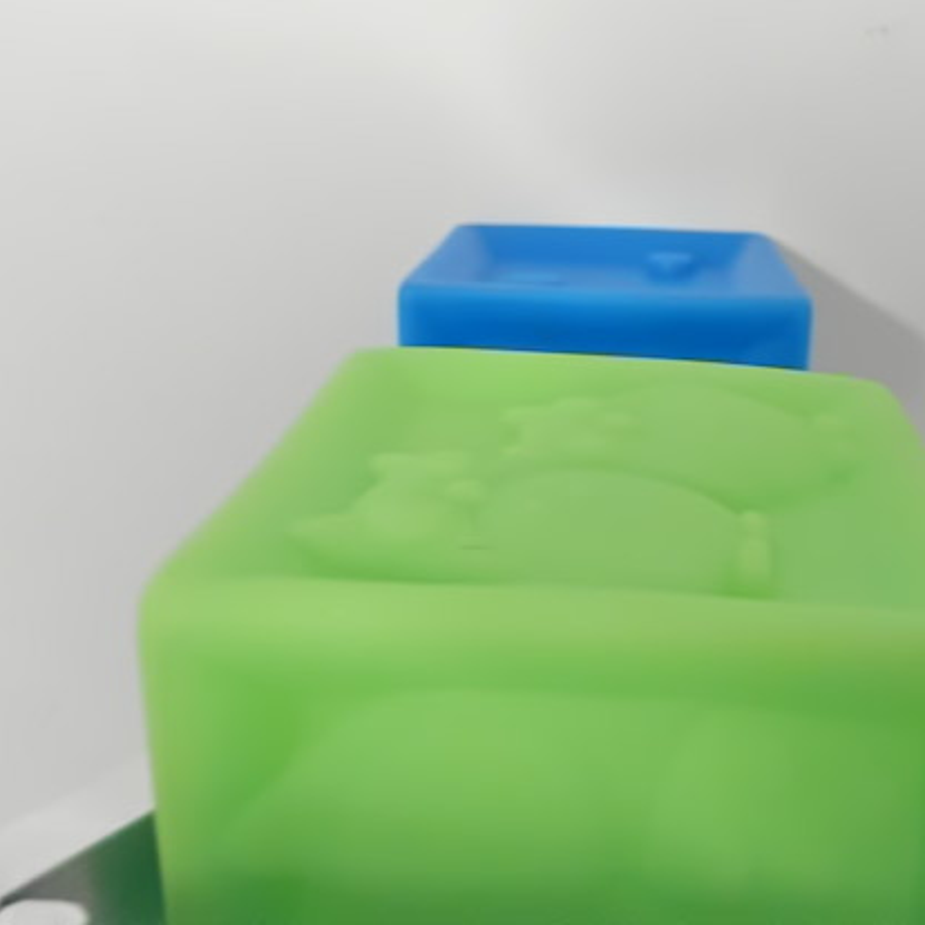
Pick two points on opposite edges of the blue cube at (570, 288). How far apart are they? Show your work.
Physical span ~ 5.3 cm
Opposite edges: (405, 279), (809, 302)
Span in the image = sqrt((809 - 405)**2 + (302 - 279)**2) = 405 px
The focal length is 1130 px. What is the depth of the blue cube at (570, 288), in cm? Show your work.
Distance from the camera = focal length * physical span / span in the image = 1130 * 5.3 / 405 = 14.8 cm
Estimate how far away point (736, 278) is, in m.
0.160
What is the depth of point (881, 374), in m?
0.202
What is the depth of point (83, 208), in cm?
19.4
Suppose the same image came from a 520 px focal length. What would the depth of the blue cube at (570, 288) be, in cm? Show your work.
Distance from the camera = focal length * physical span / span in the image = 520 * 5.3 / 405 = 6.8 cm
